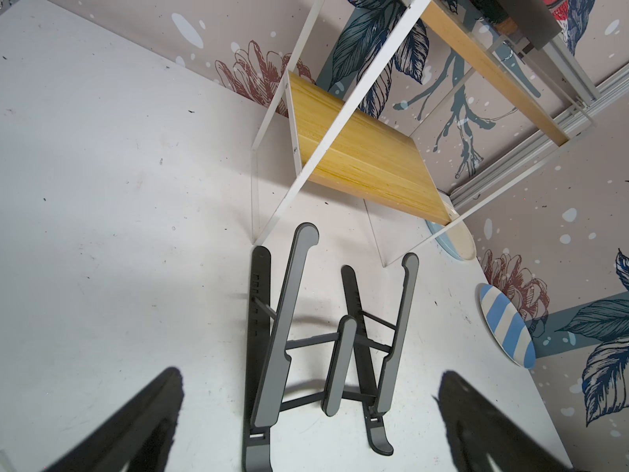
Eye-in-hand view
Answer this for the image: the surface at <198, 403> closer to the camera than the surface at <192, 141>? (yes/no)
yes
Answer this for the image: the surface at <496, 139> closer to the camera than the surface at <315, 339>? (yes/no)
no
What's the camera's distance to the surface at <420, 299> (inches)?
around 22.2 inches
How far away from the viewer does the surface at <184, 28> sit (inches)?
around 20.1 inches
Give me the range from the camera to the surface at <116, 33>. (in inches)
around 19.8 inches
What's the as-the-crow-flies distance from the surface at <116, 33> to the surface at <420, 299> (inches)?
around 30.8 inches
